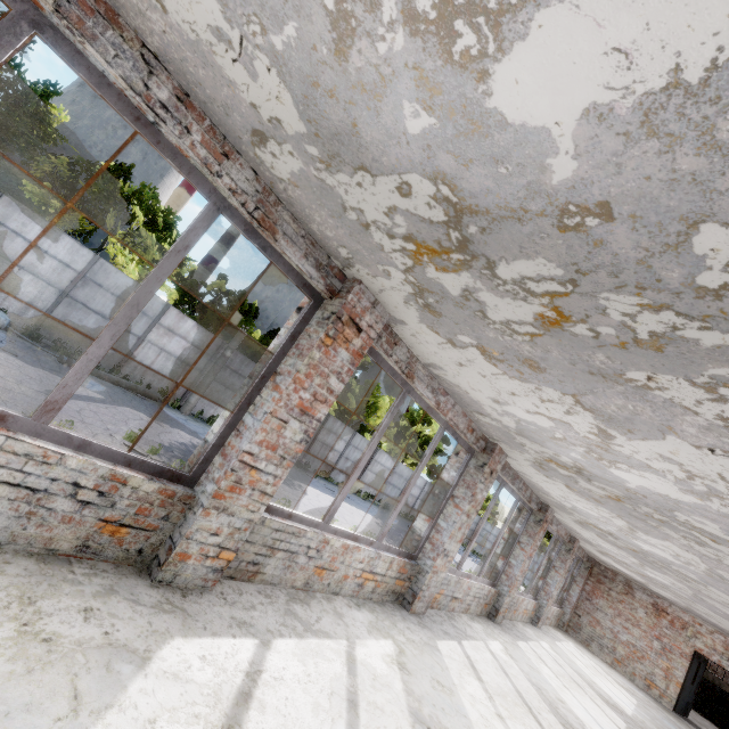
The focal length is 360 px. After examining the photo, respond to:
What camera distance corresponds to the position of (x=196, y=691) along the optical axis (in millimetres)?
2314

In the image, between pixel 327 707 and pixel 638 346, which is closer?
pixel 638 346

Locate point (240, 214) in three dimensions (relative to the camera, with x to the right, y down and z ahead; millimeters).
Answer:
(-1024, -1241, 3020)

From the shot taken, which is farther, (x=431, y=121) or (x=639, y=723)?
(x=639, y=723)

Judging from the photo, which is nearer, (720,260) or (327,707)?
(720,260)

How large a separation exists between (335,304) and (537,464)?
4791 millimetres

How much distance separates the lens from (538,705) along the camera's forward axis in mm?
5621

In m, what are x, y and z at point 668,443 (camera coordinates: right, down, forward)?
(2.50, 0.65, 3.00)

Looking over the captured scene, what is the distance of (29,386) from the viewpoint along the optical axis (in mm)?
8750

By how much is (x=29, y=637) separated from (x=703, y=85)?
376 cm

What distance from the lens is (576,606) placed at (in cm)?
1555

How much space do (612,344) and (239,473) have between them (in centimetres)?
305

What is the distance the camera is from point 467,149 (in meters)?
1.65

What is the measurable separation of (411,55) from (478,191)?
655mm

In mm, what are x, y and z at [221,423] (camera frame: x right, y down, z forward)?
(-1432, 588, 3652)

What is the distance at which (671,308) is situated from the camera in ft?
5.84

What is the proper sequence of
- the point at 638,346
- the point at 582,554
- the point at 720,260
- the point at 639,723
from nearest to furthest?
the point at 720,260, the point at 638,346, the point at 639,723, the point at 582,554

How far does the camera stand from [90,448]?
2.74 meters

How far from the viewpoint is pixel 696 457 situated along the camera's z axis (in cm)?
293

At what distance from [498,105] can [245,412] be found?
3.05m

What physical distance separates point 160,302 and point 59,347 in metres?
3.94

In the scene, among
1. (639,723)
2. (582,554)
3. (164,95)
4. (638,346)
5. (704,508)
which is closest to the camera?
(638,346)

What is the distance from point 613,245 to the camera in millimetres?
1656
